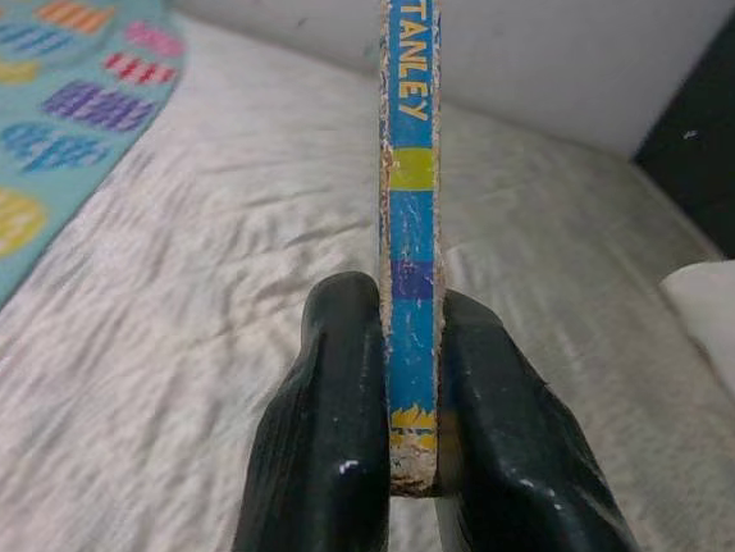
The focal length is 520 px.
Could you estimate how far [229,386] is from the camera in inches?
19.09

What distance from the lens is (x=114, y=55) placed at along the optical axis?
3.090 ft

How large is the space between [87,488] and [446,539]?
0.40 metres

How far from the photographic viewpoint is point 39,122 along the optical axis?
71.1 centimetres

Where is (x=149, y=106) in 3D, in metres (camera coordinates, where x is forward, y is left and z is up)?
(0.851, 0.362, 0.280)

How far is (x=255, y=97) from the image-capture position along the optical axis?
3.331ft

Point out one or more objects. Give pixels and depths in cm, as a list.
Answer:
- book (411, 223): 7.9 cm

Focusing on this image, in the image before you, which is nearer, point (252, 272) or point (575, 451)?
point (575, 451)

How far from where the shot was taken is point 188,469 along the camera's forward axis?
1.353ft

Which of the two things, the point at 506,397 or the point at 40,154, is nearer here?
the point at 506,397

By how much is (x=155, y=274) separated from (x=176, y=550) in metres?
0.29

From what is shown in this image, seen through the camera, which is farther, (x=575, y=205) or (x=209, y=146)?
(x=575, y=205)

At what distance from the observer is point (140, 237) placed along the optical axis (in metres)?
0.60

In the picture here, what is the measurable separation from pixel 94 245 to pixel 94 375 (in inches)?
7.15

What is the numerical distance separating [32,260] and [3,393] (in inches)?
6.43

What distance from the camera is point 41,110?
0.73 metres

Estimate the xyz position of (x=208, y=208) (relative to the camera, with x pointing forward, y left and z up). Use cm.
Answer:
(68.8, 21.3, 9.0)

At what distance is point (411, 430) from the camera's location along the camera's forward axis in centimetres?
7.1
